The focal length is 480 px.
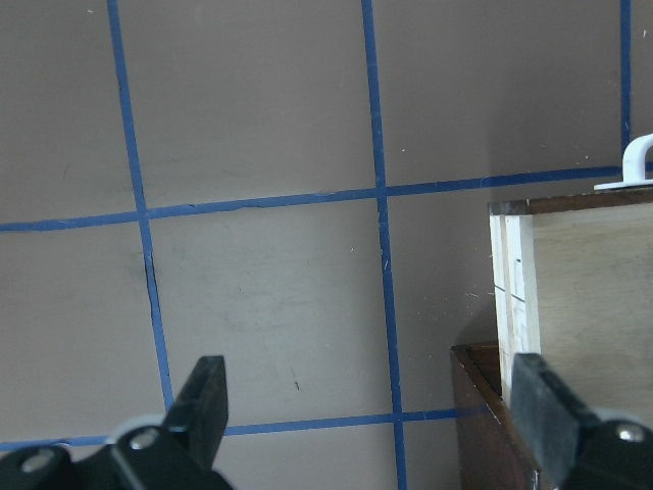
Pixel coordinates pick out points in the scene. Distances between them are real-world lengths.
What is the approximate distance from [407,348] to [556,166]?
0.232m

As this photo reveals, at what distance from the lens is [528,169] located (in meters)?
0.465

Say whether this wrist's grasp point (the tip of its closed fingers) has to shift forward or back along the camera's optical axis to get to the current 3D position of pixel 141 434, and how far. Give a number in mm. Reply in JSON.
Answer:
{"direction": "back", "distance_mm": 61}

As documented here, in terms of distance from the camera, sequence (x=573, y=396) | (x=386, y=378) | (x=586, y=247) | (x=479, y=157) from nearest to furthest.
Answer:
(x=573, y=396)
(x=586, y=247)
(x=479, y=157)
(x=386, y=378)

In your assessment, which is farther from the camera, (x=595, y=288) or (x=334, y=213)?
(x=334, y=213)

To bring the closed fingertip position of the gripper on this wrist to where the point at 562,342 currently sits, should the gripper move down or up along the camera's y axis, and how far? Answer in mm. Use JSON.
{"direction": "down", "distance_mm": 35}

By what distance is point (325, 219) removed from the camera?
1.556 feet

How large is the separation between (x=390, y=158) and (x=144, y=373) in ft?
1.101

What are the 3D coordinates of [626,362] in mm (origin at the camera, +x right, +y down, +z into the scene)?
(219, 89, 357)

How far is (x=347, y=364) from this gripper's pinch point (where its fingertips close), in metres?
0.346

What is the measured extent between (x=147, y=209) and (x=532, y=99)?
1.280ft

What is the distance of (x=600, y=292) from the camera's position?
1.158ft

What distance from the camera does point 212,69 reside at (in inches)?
17.96

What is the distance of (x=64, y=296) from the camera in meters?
0.488

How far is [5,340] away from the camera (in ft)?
1.625

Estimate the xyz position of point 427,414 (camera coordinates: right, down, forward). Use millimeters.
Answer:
(97, 179, 500)

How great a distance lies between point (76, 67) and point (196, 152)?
139 mm

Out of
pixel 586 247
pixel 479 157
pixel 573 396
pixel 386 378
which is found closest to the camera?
pixel 573 396

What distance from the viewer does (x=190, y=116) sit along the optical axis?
0.462 m

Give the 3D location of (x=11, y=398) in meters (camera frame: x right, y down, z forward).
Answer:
(-0.343, 0.164, 0.504)

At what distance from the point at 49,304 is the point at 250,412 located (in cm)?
23.5

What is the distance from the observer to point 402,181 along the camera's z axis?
46.8 cm

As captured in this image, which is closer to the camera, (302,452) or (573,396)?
(573,396)

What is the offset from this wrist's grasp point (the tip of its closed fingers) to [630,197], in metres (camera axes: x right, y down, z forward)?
(0.166, -0.067, 0.127)

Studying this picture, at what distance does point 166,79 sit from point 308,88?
137 millimetres

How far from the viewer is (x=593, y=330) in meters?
0.356

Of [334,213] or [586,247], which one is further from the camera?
[334,213]
